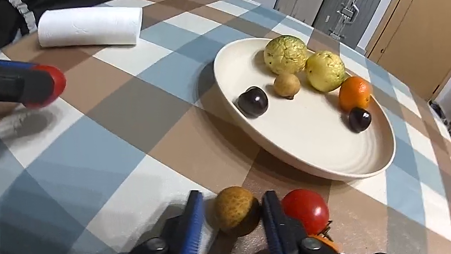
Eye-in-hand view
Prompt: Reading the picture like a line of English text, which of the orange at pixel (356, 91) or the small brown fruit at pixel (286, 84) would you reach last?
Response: the orange

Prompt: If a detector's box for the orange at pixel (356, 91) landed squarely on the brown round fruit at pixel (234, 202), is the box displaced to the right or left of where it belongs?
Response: left

